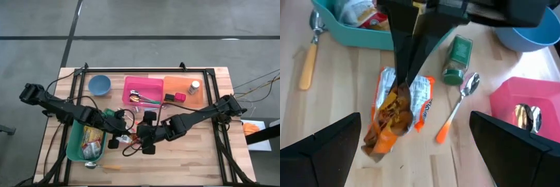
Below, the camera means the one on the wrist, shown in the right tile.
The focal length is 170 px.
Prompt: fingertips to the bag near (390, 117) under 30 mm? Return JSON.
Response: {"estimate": false}

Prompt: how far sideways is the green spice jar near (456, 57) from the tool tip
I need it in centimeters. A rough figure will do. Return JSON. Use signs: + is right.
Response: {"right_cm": 10}

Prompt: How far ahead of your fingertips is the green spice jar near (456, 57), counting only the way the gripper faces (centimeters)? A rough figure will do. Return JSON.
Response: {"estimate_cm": 25}

